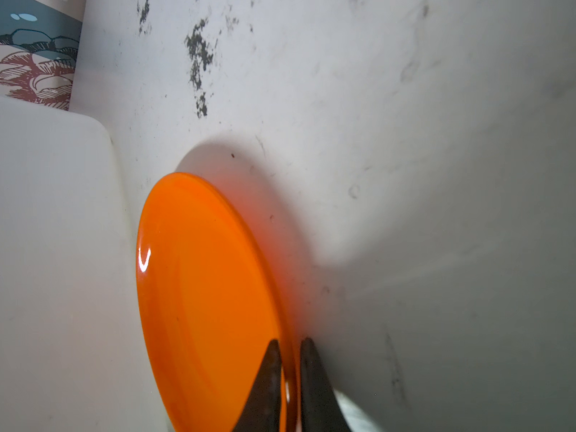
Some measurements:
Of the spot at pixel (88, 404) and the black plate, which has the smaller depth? not in view
